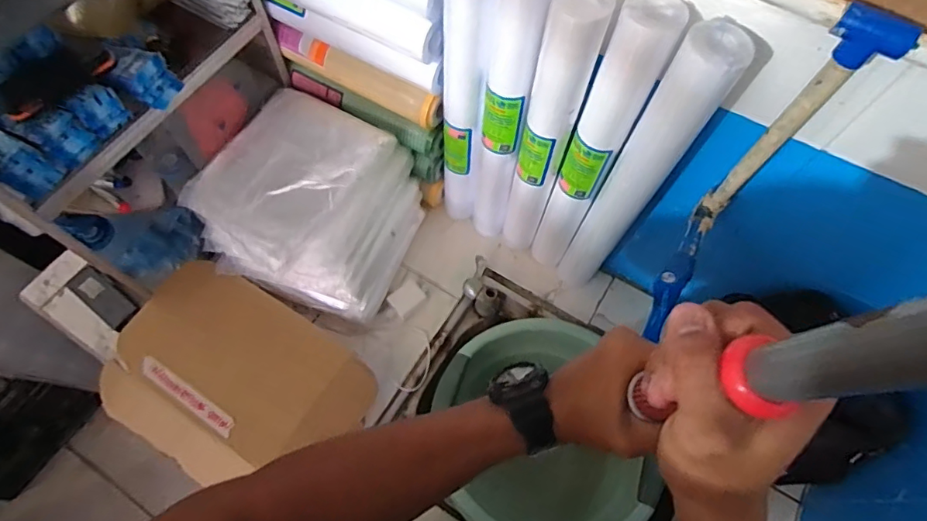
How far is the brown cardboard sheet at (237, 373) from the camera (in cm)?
75.0
